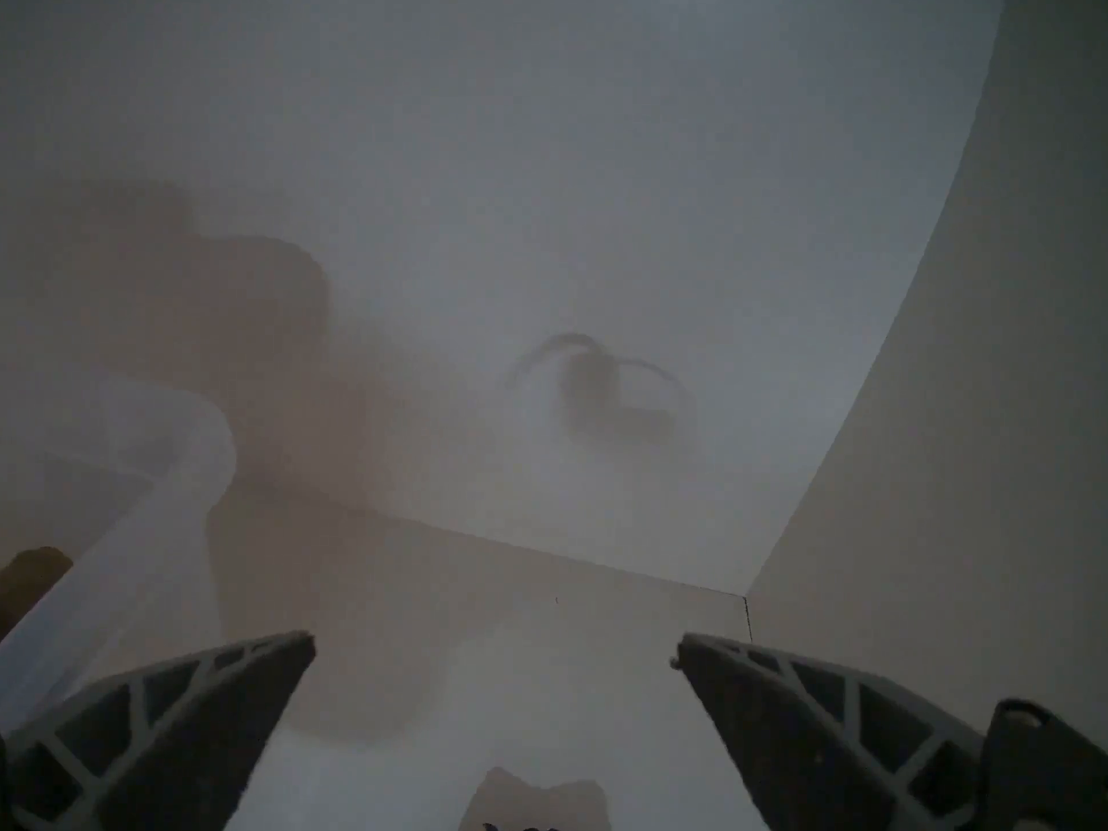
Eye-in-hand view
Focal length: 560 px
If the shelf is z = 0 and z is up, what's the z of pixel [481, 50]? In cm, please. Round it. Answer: ~35 centimeters.
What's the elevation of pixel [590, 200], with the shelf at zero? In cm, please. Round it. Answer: ~28 centimeters.
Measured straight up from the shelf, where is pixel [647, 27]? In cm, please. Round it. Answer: ~38 centimeters.
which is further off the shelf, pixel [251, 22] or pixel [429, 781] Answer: Pixel [251, 22].
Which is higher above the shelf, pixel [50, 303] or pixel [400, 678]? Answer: Pixel [50, 303].
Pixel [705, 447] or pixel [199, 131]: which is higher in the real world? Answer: Pixel [199, 131].
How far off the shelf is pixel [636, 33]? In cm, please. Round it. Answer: ~37 centimeters.
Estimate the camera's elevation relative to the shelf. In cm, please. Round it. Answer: ~35 centimeters.
